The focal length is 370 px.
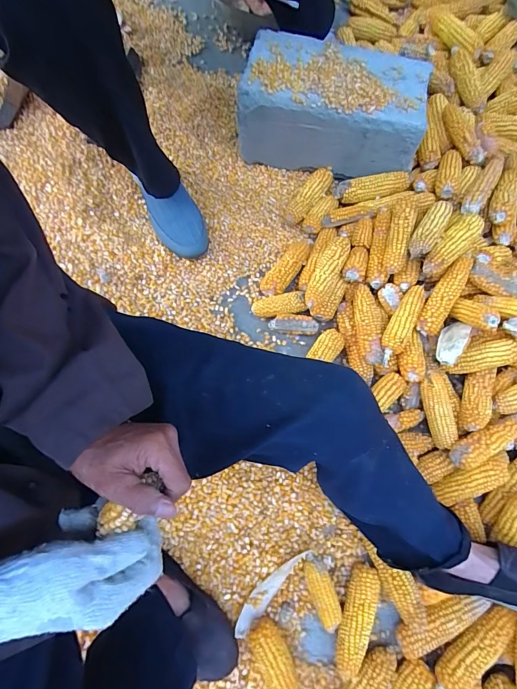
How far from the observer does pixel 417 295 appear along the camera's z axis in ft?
2.316

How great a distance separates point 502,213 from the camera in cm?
72.5

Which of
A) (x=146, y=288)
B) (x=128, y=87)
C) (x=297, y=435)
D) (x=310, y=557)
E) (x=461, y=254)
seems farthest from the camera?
(x=146, y=288)

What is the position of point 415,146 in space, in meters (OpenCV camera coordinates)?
(0.341, -0.429, 0.773)

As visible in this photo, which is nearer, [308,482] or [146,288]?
[308,482]

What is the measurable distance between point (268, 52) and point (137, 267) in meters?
0.541

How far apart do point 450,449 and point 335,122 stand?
2.229ft

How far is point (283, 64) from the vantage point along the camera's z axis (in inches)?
29.83

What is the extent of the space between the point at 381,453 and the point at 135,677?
362 millimetres

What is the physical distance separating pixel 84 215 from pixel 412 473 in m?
0.808

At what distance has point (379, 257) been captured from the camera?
0.744m

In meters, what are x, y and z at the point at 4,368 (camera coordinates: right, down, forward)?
(-0.202, 0.018, 0.313)

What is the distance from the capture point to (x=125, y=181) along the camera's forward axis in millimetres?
875

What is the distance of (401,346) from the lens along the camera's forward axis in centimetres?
68.2

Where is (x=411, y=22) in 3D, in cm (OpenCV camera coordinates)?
(51.2, -107.1, 118.5)

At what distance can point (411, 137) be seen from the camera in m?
0.751

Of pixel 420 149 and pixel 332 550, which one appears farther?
pixel 420 149

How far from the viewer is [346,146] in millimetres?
804

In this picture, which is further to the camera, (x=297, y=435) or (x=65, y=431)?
(x=297, y=435)

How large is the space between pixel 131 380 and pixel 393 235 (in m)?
0.602

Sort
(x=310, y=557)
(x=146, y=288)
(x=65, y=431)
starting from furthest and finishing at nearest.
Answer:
(x=146, y=288) > (x=310, y=557) > (x=65, y=431)

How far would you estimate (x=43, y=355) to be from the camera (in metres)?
0.323

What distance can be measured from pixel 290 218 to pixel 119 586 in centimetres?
74.3
